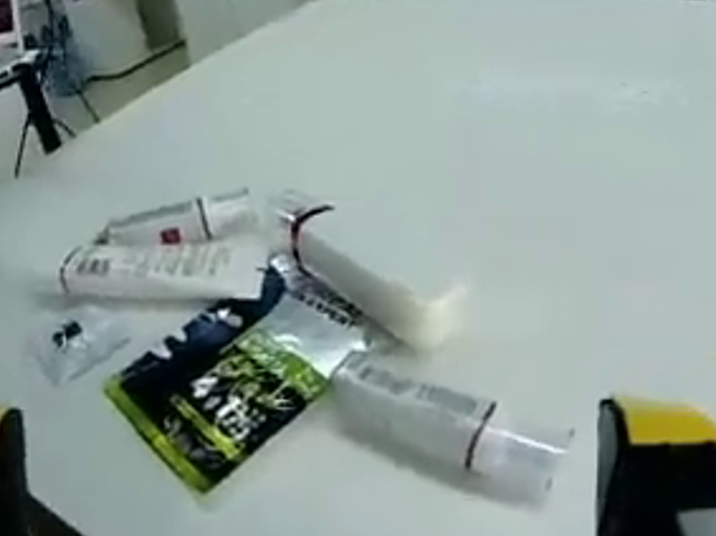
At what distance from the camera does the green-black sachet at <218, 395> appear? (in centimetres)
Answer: 29.1 cm
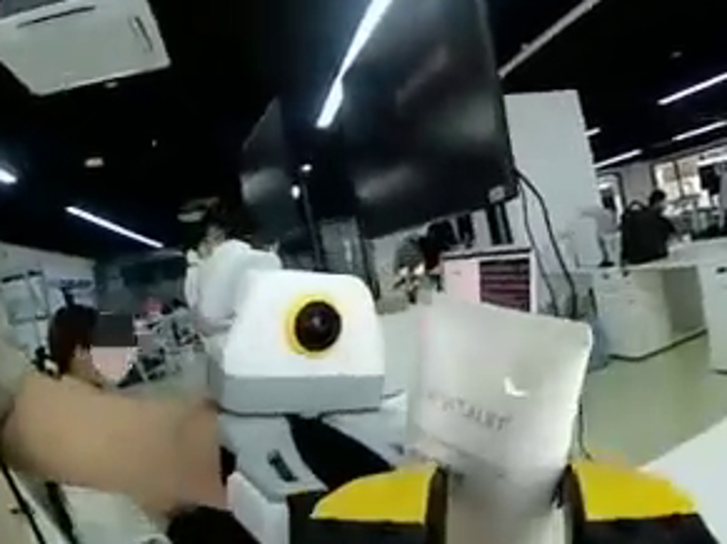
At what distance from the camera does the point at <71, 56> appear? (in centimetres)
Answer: 245.7 cm
